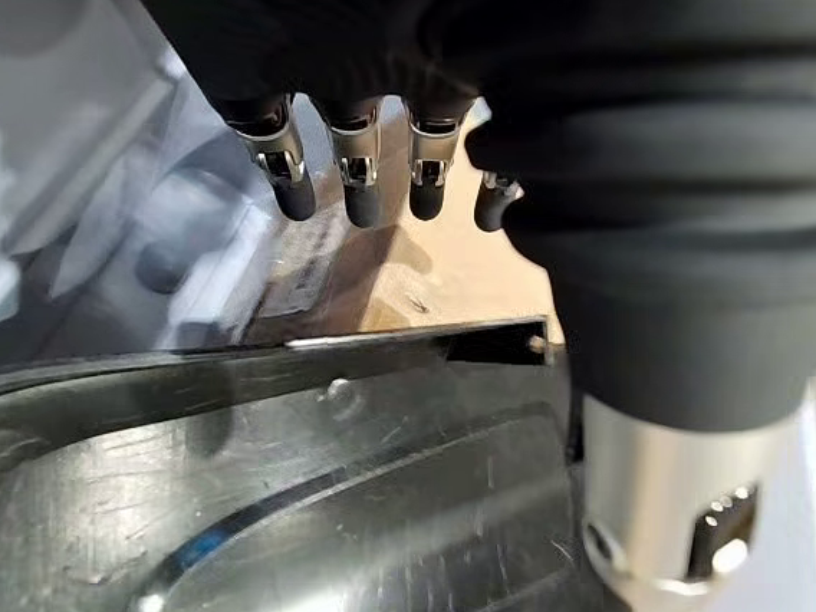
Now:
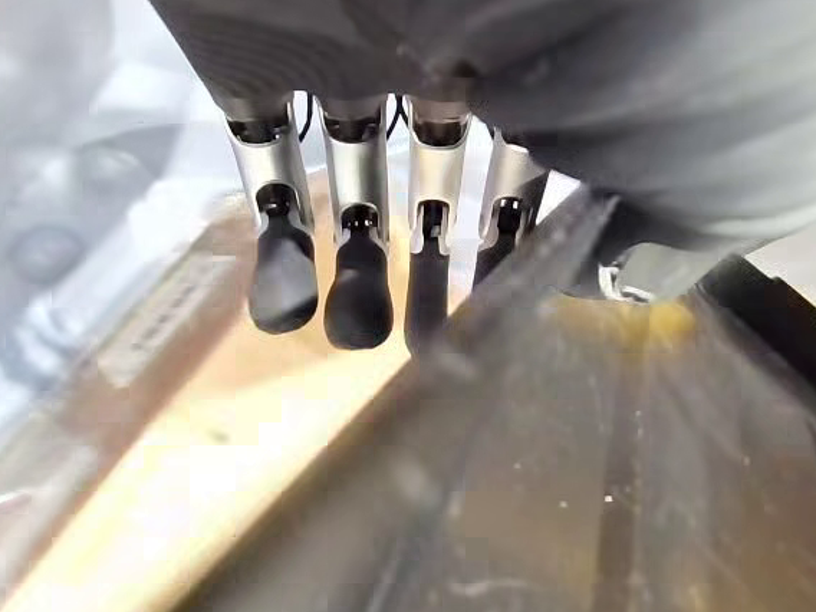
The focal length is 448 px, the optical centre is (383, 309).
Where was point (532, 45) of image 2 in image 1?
on the gripper
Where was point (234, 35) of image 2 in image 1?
on the gripper
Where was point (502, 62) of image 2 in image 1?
on the gripper
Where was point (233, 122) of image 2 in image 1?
on the gripper
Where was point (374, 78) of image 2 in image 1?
on the gripper
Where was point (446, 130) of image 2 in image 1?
on the gripper
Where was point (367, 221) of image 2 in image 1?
moved
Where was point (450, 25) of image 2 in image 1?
on the gripper
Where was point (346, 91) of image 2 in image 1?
on the gripper
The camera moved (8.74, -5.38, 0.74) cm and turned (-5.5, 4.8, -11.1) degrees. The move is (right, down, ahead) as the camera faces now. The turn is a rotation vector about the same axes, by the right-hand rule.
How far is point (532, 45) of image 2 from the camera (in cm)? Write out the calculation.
In image 1: it moves with the camera, so can't triangulate
Depth by eye: about 4.6 cm
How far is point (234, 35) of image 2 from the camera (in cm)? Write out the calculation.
In image 1: it moves with the camera, so can't triangulate
Depth by eye: about 6.1 cm
